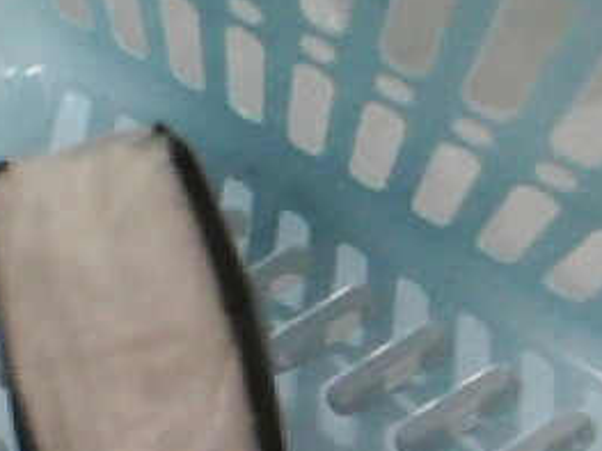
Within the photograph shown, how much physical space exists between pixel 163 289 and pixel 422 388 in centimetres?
23.0

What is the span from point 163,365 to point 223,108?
22.6 cm

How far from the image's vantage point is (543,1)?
7.61 inches

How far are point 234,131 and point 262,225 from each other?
0.03 metres

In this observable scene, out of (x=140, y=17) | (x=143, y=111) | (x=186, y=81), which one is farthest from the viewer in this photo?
(x=143, y=111)

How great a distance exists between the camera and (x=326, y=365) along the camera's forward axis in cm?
32.1

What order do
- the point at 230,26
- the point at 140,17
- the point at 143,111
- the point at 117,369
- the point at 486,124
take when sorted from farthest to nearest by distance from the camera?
the point at 143,111
the point at 140,17
the point at 230,26
the point at 486,124
the point at 117,369

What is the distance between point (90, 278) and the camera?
0.10 meters

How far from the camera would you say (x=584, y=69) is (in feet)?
0.67

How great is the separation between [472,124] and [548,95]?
28mm

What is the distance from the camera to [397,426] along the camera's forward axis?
0.32 m

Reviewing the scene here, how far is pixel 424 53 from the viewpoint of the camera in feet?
0.75

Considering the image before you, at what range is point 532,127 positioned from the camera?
23.3cm

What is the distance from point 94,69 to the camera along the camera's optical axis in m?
0.33

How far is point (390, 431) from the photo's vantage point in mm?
318

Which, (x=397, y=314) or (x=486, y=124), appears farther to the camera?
(x=397, y=314)

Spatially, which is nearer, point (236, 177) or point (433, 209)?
point (433, 209)

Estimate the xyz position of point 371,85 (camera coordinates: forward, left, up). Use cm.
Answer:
(25.3, -1.5, 3.1)

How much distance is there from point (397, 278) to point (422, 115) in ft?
0.27

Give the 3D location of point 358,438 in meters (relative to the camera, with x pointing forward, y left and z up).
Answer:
(0.317, -0.016, -0.059)

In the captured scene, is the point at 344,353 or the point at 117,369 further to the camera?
the point at 344,353

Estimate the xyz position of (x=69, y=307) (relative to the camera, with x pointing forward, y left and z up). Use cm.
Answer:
(9.8, 2.0, -0.7)

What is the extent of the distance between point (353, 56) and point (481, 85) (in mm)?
31
